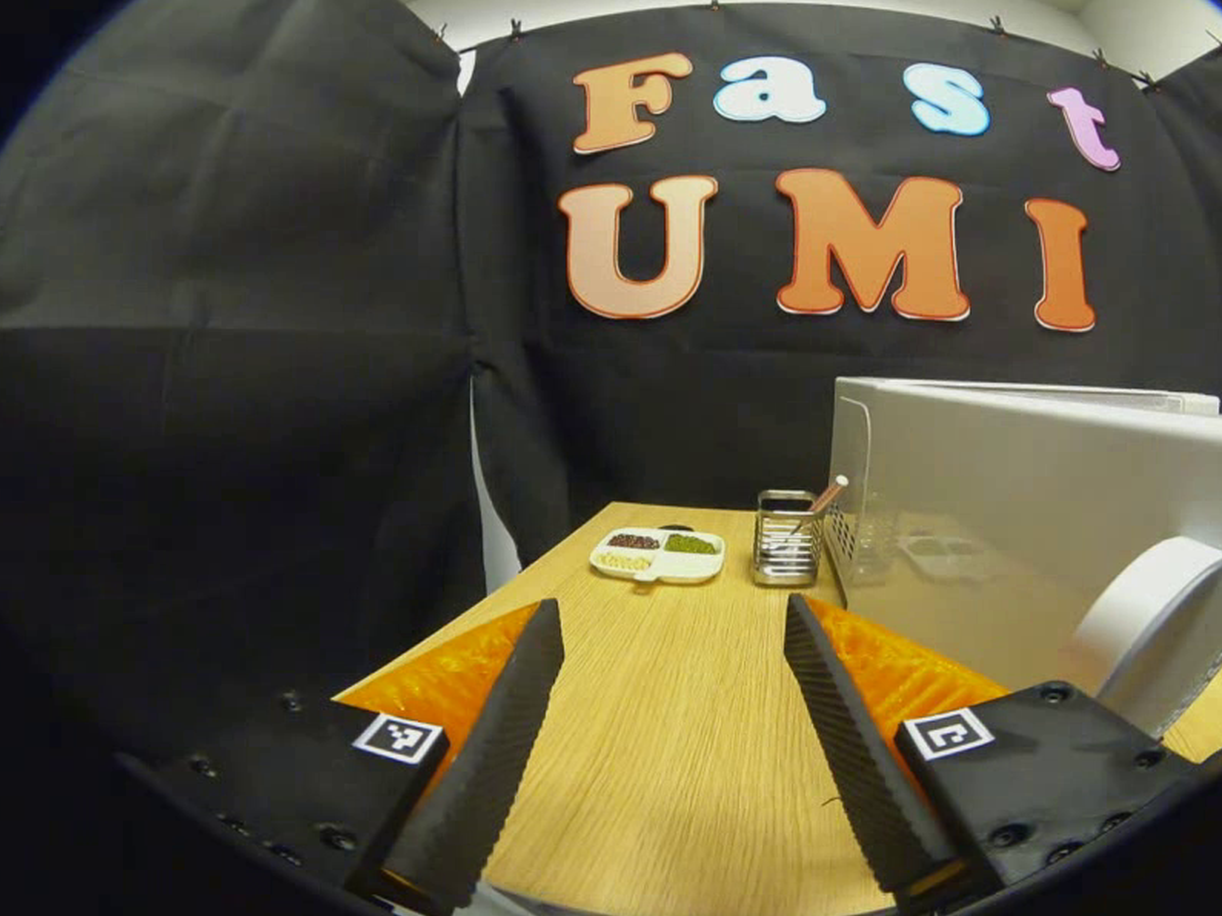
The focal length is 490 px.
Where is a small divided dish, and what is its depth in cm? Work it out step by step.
Pixel: (640, 554)
Endpoints: (592, 552), (723, 559)
Apparent size = √((723 − 592)² + (559 − 552)²) = 131 px
True size ≈ 16.3 cm
Depth = focal length × true size ÷ apparent size = 490 × 16.3 ÷ 131 = 61.0 cm
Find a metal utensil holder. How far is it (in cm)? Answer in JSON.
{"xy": [783, 523], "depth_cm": 56.5}
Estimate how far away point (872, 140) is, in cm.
81.5
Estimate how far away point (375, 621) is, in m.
0.661
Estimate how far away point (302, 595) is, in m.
0.532
